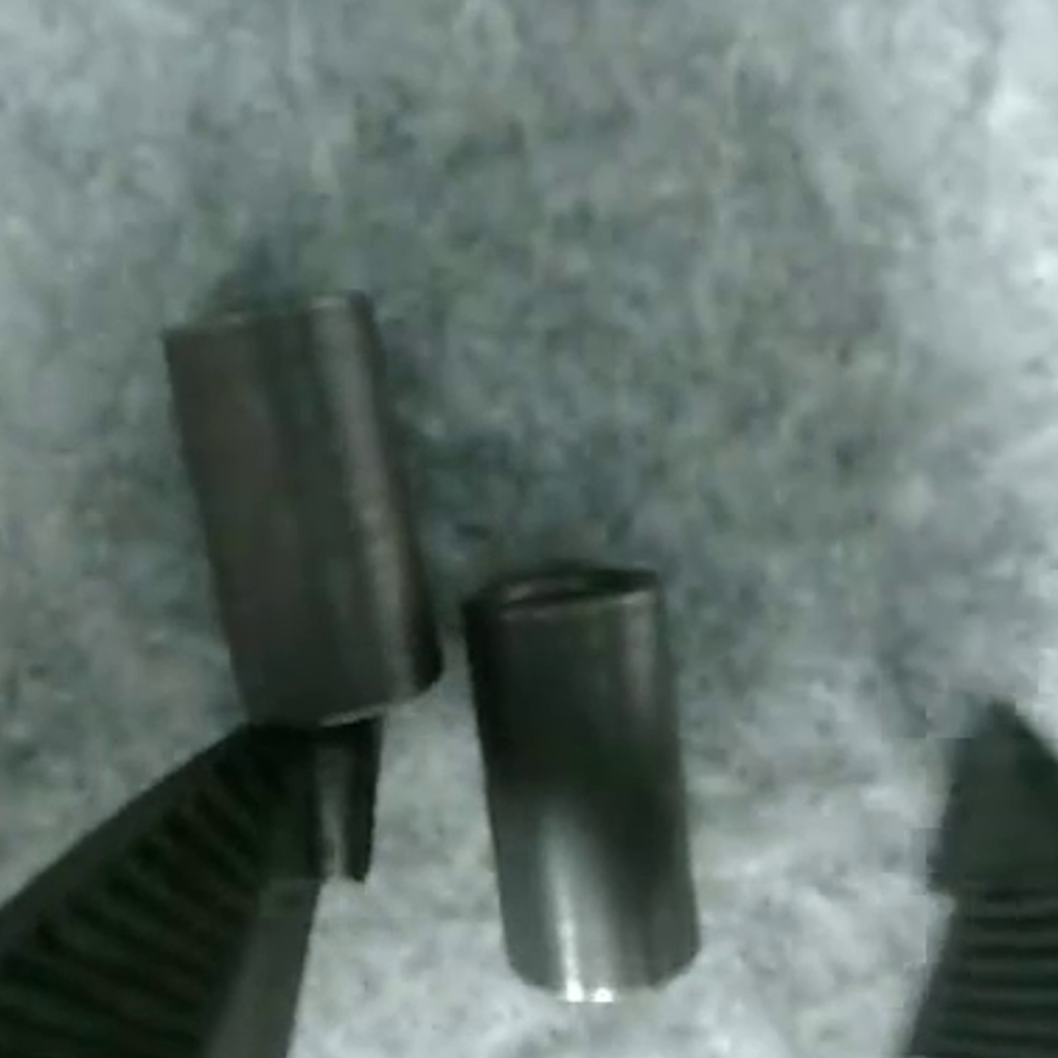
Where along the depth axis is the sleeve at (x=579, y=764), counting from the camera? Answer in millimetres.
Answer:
100 millimetres
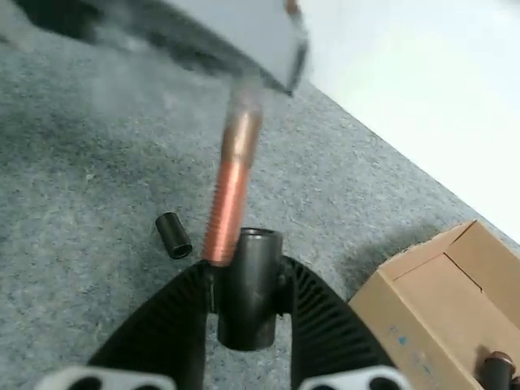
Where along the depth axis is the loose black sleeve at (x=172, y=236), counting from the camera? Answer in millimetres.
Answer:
278 millimetres
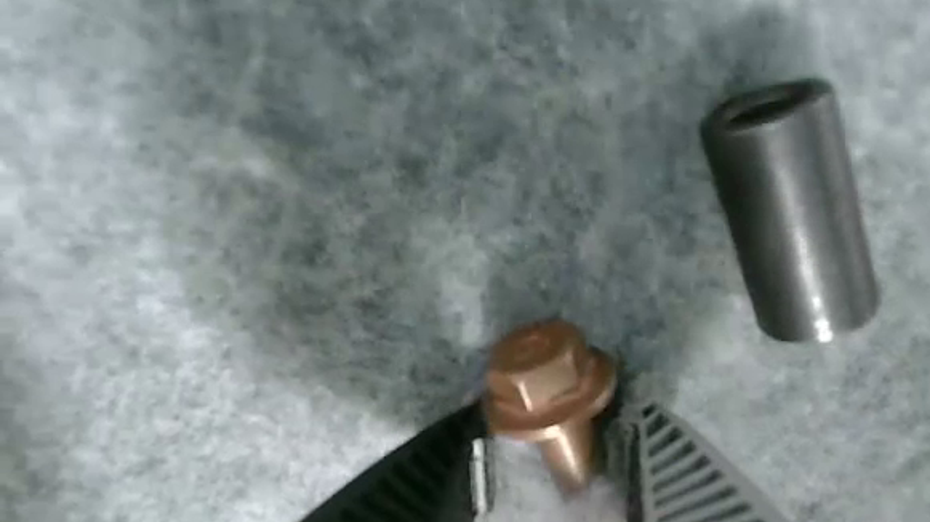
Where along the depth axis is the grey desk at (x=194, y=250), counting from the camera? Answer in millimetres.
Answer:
100 millimetres
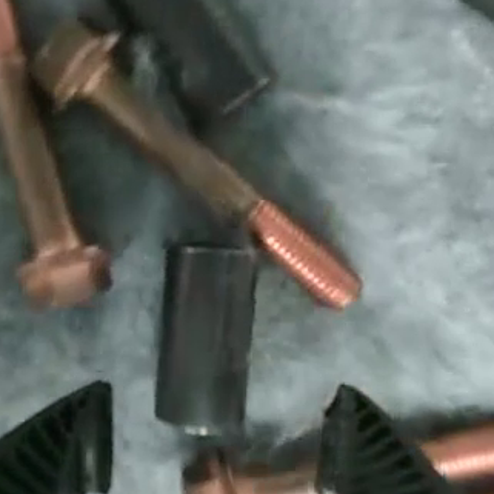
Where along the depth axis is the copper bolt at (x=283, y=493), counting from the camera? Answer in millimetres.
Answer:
135 millimetres
